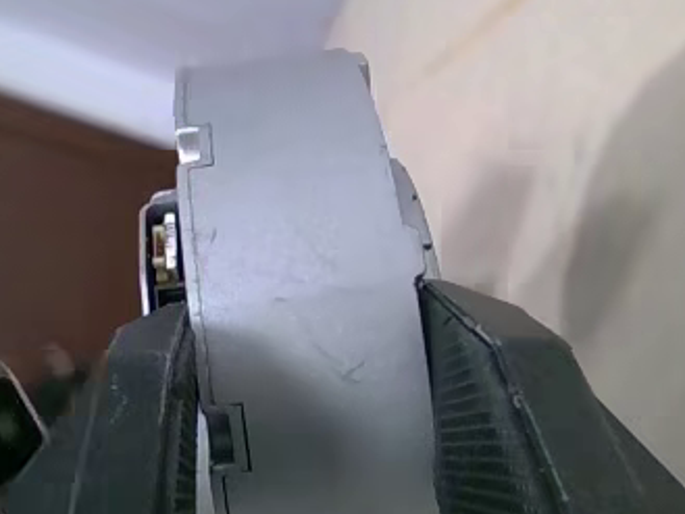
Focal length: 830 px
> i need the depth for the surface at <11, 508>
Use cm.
about 6.1 cm
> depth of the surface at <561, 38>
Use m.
about 0.311 m
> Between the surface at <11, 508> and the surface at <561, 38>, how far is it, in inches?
about 11.3 in
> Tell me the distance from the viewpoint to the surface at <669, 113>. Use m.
about 0.232 m
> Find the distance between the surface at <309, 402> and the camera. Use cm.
about 9.1 cm
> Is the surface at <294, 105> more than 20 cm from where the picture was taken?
no
